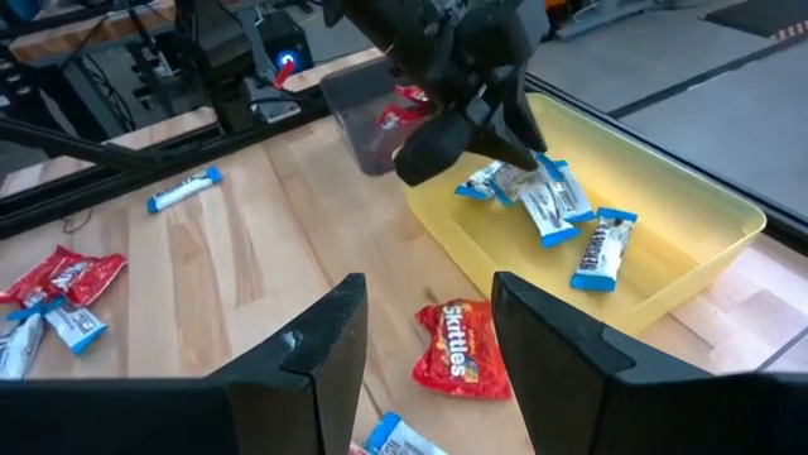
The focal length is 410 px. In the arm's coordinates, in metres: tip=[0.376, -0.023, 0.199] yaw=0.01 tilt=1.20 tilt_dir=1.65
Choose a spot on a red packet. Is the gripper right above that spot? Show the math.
Red packet: pixel (455, 344)
Where the gripper would land: below the picture
Offset right in the picture: about -0.005 m
Offset up in the picture: about 0.099 m
Picture right, in the arm's axes = (cos(yaw), sin(yaw)) = (cos(0.01), sin(0.01)) = (1.000, 0.010)
Picture up, in the arm's axes = (-sin(yaw), cos(yaw)) = (-0.010, 1.000)
Move = offset right * picture right + offset up * picture up = -0.005 * (1.000, 0.010) + 0.099 * (-0.010, 1.000) = (-0.006, 0.099) m
New position = tip + move = (0.376, -0.023) + (-0.006, 0.099) = (0.370, 0.076) m
Length of the move = sqrt((-0.006)^2 + 0.099^2) = 0.099 m
Lined up (within 0.02 m)? 0.099 >= 0.02, so no
